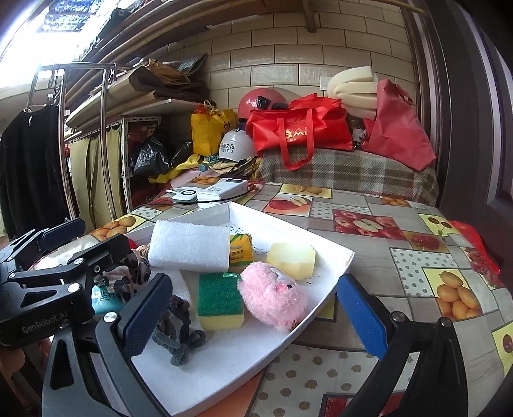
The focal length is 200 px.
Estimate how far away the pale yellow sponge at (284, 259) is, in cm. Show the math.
Physical span: about 6.0 cm
Endpoints: (266, 256), (314, 264)
Apparent span = sqrt((314 - 266)^2 + (264 - 256)^2) = 49 px
Depth = focal length * physical span / apparent span = 200 * 6.0 / 49 = 24.5 cm
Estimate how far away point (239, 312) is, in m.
0.16
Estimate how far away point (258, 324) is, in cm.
17.4
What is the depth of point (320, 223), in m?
0.38
